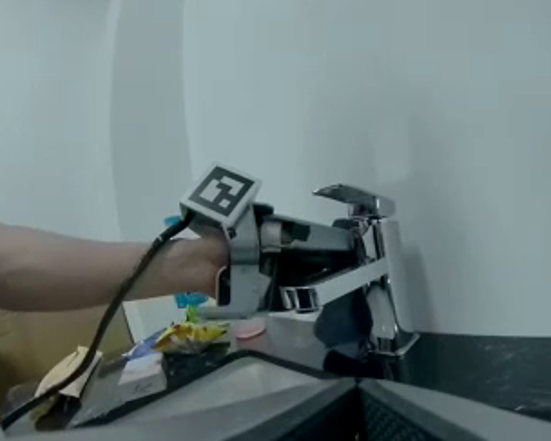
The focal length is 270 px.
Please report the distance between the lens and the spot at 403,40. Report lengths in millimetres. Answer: 292 mm
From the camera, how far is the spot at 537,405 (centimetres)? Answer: 10.6 cm
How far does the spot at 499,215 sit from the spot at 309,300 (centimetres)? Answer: 21.8 cm
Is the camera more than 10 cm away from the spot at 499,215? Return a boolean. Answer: true
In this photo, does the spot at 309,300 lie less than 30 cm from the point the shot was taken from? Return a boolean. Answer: true
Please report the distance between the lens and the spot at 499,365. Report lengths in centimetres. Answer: 16.6 cm
